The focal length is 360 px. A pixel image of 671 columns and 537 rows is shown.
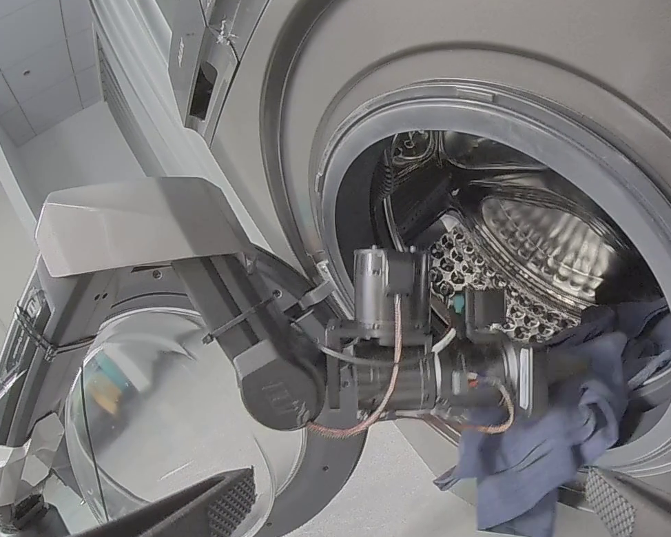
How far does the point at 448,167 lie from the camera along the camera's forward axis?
0.547m

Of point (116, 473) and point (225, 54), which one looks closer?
point (225, 54)

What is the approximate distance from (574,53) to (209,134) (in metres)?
0.393

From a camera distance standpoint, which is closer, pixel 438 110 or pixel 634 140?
pixel 634 140

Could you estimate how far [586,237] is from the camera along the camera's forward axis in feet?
1.349

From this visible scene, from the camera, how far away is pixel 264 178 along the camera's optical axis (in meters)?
0.363

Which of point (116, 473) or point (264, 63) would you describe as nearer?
point (264, 63)

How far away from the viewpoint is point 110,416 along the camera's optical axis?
1.264 feet

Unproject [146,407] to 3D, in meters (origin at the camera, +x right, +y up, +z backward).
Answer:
(-0.228, -0.157, -0.391)

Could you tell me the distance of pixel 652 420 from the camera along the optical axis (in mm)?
172

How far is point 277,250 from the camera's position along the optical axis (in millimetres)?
464

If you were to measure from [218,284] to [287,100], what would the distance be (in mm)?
143

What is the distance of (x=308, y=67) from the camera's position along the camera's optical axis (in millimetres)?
219

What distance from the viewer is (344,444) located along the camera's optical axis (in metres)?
0.422

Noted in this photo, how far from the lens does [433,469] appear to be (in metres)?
0.557

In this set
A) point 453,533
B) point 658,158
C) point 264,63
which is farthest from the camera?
point 453,533

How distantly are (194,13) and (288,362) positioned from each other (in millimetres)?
288

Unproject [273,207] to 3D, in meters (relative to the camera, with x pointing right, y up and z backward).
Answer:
(-0.068, 0.066, -0.395)

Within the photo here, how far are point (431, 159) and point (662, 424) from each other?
1.580 feet

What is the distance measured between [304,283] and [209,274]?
0.165 meters

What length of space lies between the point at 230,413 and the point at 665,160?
17.48 inches

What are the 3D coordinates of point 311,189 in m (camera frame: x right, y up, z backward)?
(-0.022, 0.069, -0.315)

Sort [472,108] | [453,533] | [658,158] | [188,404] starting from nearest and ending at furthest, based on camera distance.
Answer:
[658,158] → [472,108] → [188,404] → [453,533]
